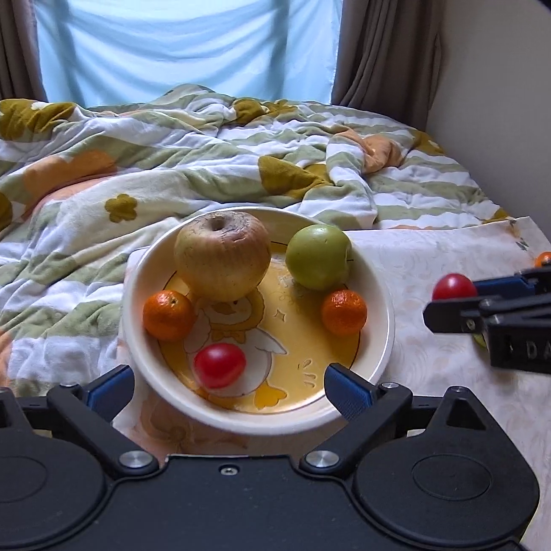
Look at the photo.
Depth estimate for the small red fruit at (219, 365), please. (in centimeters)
~19.3 cm.
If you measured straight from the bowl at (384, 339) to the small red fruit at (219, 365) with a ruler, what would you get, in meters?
~0.113 m.
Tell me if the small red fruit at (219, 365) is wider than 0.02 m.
Yes.
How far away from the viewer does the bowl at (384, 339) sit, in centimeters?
~19.7 cm.
